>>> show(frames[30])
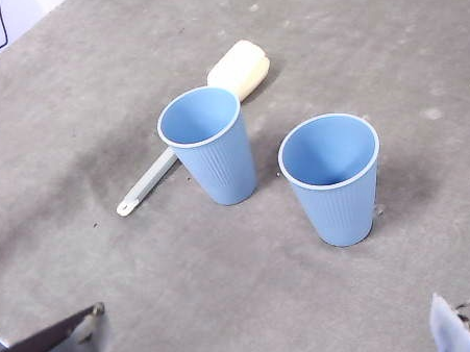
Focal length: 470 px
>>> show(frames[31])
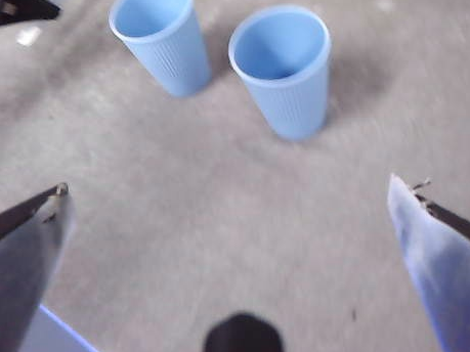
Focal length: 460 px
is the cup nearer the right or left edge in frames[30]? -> right
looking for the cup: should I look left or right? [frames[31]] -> left
